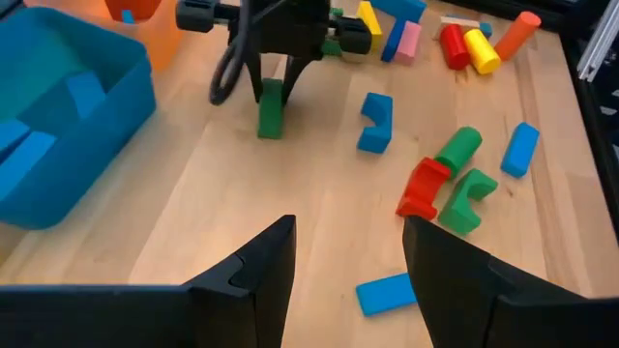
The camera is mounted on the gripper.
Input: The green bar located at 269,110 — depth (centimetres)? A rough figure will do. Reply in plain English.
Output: 34 centimeters, roughly.
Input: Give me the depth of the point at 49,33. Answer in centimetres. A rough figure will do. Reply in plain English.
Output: Somewhere near 31 centimeters.
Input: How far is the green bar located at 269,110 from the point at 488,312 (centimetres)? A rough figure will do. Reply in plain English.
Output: Just about 31 centimeters.
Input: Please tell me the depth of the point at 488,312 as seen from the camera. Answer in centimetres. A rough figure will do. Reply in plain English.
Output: The point at 488,312 sits about 6 centimeters away.
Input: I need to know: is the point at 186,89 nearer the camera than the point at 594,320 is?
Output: No.
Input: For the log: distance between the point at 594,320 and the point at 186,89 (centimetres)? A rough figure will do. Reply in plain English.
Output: Approximately 38 centimeters.
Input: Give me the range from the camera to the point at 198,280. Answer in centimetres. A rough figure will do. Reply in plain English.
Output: That's 6 centimeters.
